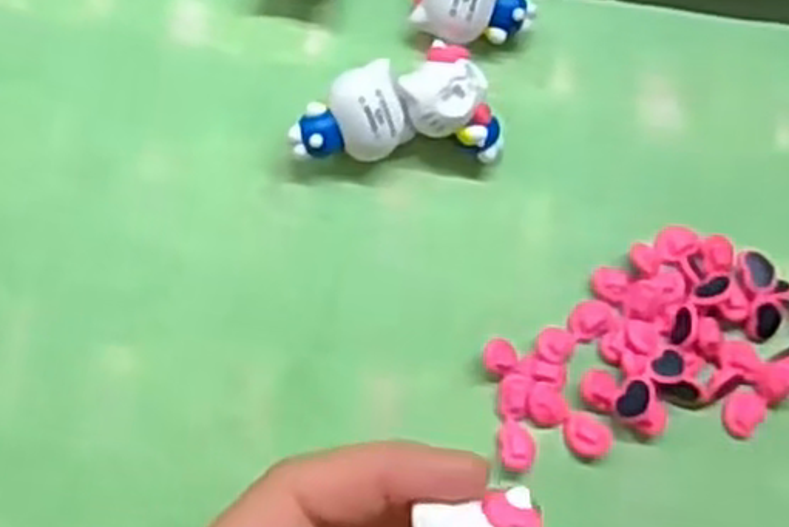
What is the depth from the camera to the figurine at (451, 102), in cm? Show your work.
Edge pixels: (440, 41), (481, 162)
Actual size parallel to the image plane ≈ 3.6 cm
Size in the image = √((481 - 440)² + (162 - 41)²) = 128 px
Focal length ≈ 1040 px
Depth = focal length × actual size / size in the image = 1040 × 3.6 / 128 = 29.2 cm
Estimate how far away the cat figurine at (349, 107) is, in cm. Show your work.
Edge pixels: (288, 131), (414, 131)
Actual size parallel to the image plane ≈ 3.5 cm
Size in the image = 414 - 288 = 126 px
Depth = focal length × actual size / size in the image = 1040 × 3.5 / 126 = 28.9 cm
